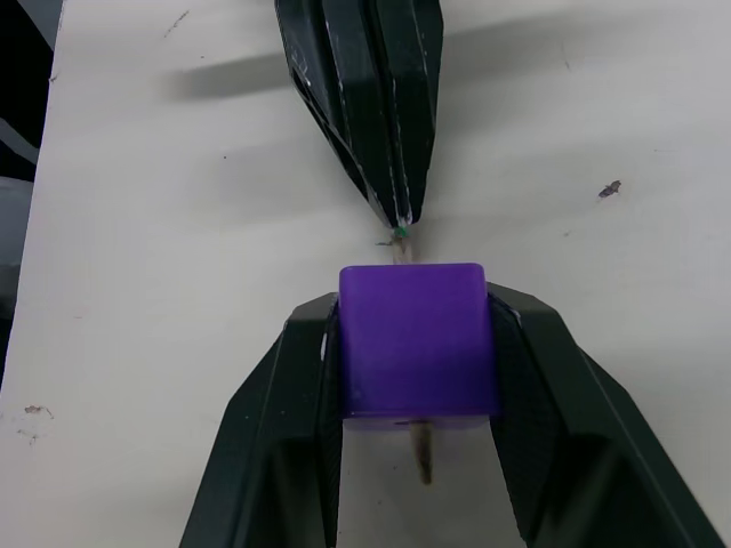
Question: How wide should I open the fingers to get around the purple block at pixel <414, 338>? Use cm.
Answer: around 2.7cm

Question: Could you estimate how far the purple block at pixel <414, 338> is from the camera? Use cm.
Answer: around 7.9cm

